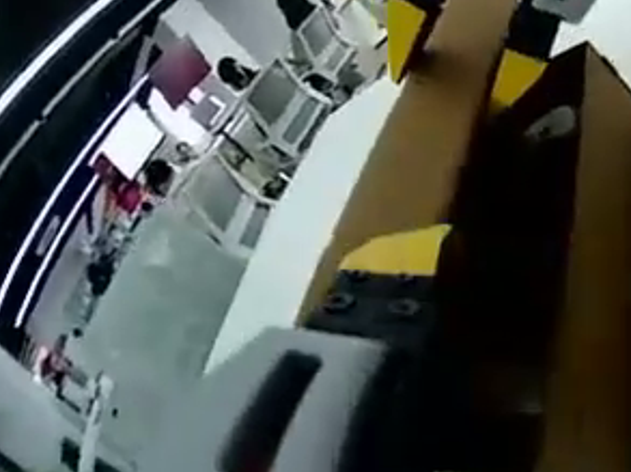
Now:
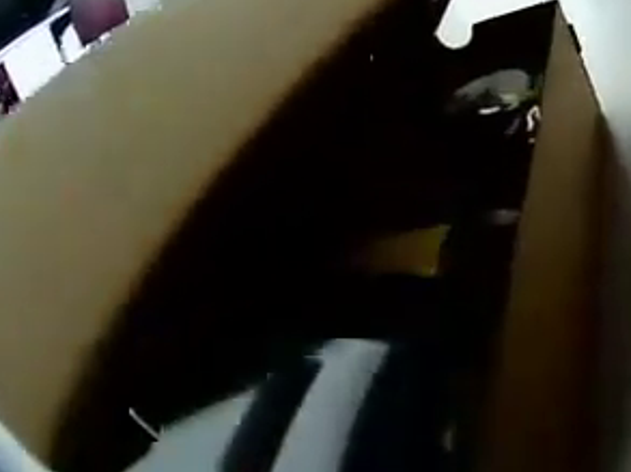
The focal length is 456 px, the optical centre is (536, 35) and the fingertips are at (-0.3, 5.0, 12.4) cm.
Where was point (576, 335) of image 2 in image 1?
[624, 319]
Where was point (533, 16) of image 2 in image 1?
[571, 58]
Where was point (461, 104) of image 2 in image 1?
[530, 142]
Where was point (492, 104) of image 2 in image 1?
[550, 138]
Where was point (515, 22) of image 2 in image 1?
[560, 64]
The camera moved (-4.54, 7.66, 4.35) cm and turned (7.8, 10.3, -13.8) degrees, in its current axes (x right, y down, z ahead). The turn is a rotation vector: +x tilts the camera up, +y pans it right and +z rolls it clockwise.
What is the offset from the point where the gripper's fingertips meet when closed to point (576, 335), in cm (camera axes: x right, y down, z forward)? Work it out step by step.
Same point in image 1: (624, 319)
Lens distortion: noticeable, but triangulation still works here
Corrected for the turn = (624, 319) rotated by (-7.8, -10.3, 13.8) degrees = (462, 416)
Parallax in x = 462 - 576 = -114 px
Pixels from centre = 462 - 536 = -74 px
Depth = (focal length * move right - pixels from centre * move ahead) / parallax = (456 * (-4.54) - (-74) * 4.35) / (-114) = (-2070.24 - (-321.9)) / (-114) = -1748.34 / (-114) = 15.3 cm
Right of the camera ≈ 1.6 cm
Down from the camera ≈ 11.9 cm
Offset = (right, down, depth) - fingertips = (1.6, 11.9, 15.3) - (-0.3, 5.0, 12.4) = (1.9, 6.9, 2.9) cm
Between the fingers? no
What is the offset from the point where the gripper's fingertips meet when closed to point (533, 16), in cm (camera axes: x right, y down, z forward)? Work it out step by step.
Same point in image 1: (571, 58)
Lens distortion: small
Corrected for the turn = (571, 58) rotated by (-7.8, -10.3, 13.8) degrees = (475, 119)
Parallax in y = 119 - 16 = 103 px
Pixels from centre = 119 - 35 = 84 px
Depth = (focal length * move down - pixels from centre * move ahead) / parallax = (456 * 7.66 - 84 * 4.35) / 103 = (3492.96 - 365.4) / 103 = 3127.56 / 103 = 30.4 cm
Right of the camera = (x - centre x) * depth / focal length = (533 - 536) * 30.4 / 456 = -0.2 cm
Down from the camera = (y - centre y) * depth / focal length = (16 - 35) * 30.4 / 456 = -1.3 cm
Offset = (right, down, depth) - fingertips = (-0.2, -1.3, 30.4) - (-0.3, 5.0, 12.4) = (0.1, -6.3, 18.0) cm
Between the fingers? no
